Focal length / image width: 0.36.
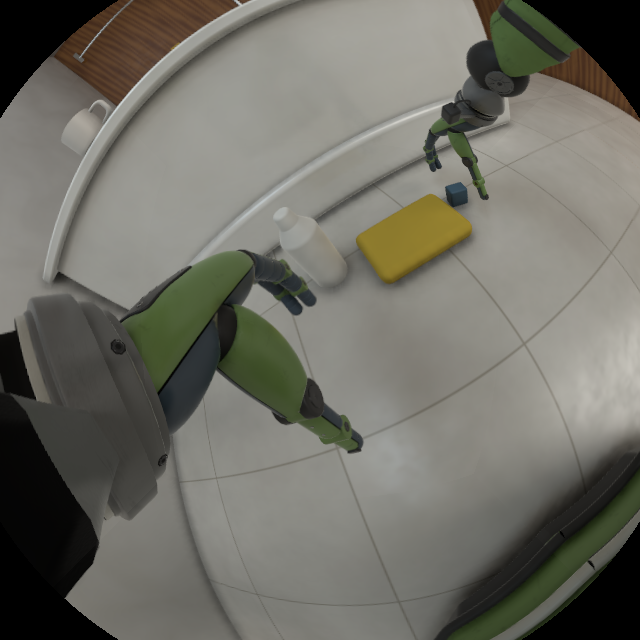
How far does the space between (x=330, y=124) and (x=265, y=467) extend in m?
0.709

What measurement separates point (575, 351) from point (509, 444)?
171 mm

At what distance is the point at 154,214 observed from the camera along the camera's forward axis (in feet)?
1.284

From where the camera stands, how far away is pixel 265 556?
0.871 feet

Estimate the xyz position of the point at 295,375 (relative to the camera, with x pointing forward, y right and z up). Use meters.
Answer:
(0.094, -0.010, -0.023)

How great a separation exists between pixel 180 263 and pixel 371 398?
565 mm

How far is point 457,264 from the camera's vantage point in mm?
329

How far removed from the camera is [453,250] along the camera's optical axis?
13.42 inches

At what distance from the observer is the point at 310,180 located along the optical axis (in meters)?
0.453

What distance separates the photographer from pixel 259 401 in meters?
0.092

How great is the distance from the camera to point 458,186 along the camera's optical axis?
0.335 metres

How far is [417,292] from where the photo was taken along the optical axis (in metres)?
0.349

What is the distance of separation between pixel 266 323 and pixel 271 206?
48.0cm

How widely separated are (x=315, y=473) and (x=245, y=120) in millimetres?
658

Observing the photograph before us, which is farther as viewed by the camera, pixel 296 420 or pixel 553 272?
pixel 553 272

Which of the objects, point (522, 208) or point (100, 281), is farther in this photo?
point (100, 281)

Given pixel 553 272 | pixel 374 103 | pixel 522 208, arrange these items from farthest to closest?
pixel 374 103 > pixel 522 208 > pixel 553 272

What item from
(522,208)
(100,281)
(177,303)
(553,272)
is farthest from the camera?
(100,281)

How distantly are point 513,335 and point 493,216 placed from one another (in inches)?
9.45

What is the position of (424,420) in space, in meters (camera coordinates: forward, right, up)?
(0.271, 0.144, -0.139)

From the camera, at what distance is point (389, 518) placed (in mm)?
228

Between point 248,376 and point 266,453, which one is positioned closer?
point 248,376

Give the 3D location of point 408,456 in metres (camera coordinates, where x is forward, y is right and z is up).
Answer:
(0.260, 0.122, -0.189)
